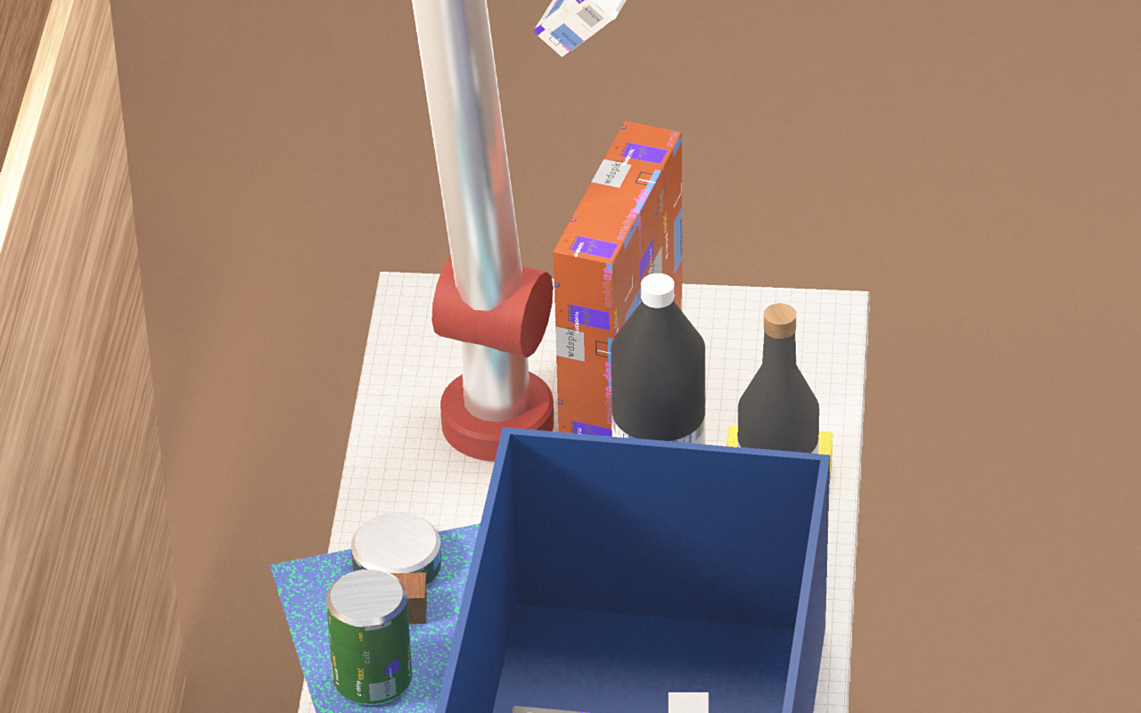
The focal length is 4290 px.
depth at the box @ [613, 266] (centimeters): 400
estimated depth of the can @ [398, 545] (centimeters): 407
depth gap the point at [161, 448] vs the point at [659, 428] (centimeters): 119
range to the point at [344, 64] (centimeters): 574
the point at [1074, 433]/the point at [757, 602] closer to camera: point at [757, 602]
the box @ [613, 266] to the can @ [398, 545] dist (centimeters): 34
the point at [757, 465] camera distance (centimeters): 389
